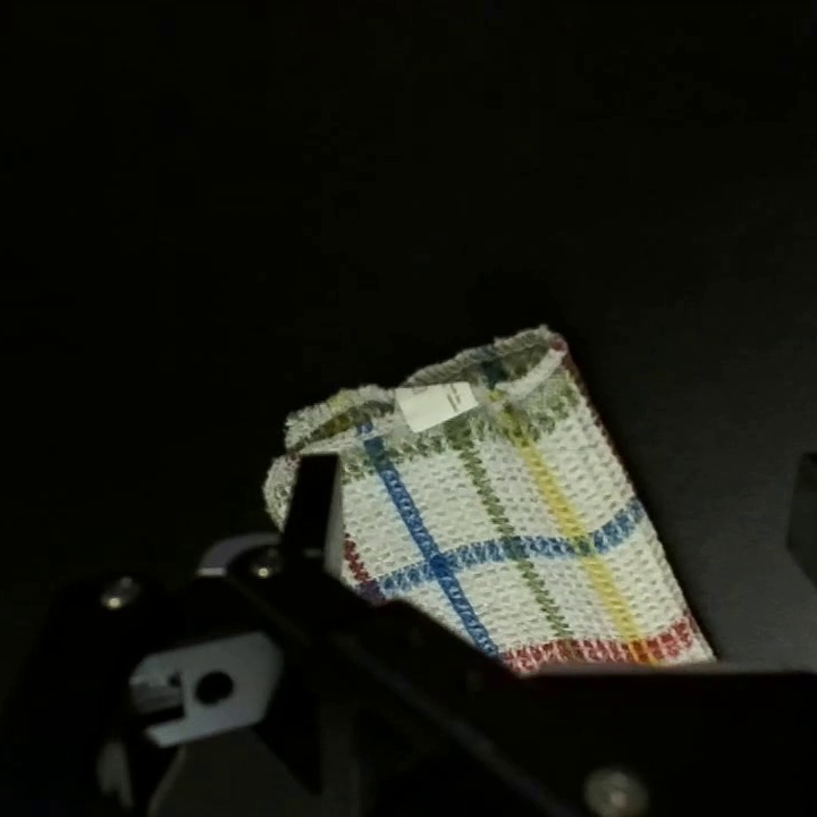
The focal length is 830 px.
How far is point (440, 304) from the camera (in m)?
0.27
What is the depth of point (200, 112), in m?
0.27
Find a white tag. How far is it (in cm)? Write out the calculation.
Location: (435, 405)
Endpoints: (400, 411), (479, 403)
Size in pixels = √((479 − 400)² + (411 − 403)²) = 79 px
Real size ≈ 2.7 cm
Distance = focal length × real size ÷ size in pixels = 830 × 2.7 ÷ 79 = 28.4 cm
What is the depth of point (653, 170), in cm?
23.3
